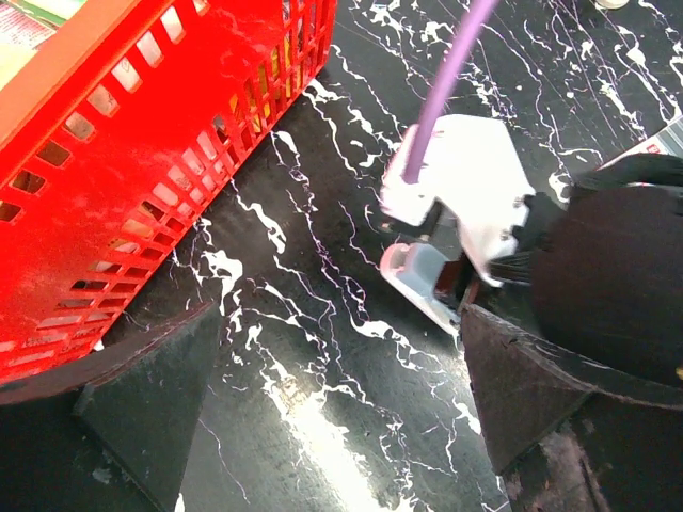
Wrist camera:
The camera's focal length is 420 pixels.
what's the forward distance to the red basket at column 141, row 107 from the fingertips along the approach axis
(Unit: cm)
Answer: 10.6
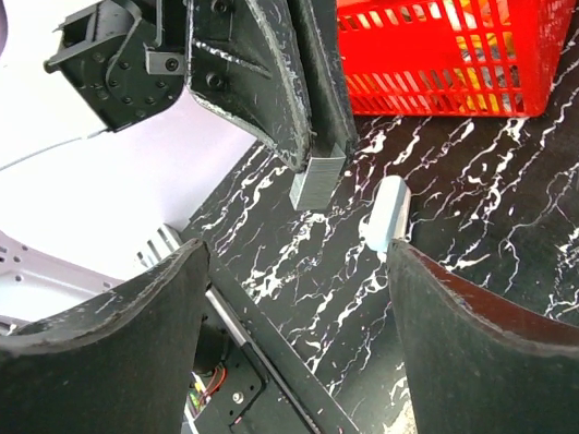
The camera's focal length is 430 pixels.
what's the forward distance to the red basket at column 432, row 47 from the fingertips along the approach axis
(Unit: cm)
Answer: 33.5
